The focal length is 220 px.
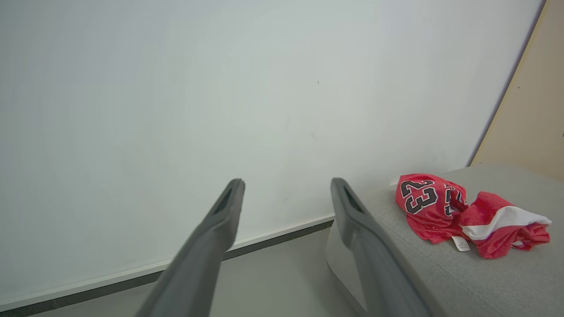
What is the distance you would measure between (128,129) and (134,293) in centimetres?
47.2

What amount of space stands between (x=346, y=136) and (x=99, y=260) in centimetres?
81.0

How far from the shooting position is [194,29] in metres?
0.421

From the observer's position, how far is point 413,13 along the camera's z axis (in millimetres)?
663

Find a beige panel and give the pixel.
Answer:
(528, 110)

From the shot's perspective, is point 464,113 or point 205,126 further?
point 464,113

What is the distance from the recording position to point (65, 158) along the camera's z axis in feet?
1.333

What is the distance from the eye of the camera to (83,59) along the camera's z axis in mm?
360

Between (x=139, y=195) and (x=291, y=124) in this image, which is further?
(x=291, y=124)

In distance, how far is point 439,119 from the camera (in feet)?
3.308

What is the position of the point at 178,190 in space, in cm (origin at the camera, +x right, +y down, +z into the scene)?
(-26.9, 5.8, 55.1)

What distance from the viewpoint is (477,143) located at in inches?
54.08

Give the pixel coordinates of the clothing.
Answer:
(436, 206)

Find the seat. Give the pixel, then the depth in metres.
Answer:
(484, 281), 0.360 metres

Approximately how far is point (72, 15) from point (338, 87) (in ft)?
2.012

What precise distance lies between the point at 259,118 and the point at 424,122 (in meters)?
0.806

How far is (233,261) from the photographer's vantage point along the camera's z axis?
735 millimetres

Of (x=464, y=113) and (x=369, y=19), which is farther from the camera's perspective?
(x=464, y=113)

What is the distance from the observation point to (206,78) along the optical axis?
18.51 inches

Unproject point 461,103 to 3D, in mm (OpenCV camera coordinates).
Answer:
(901, -330, 1043)
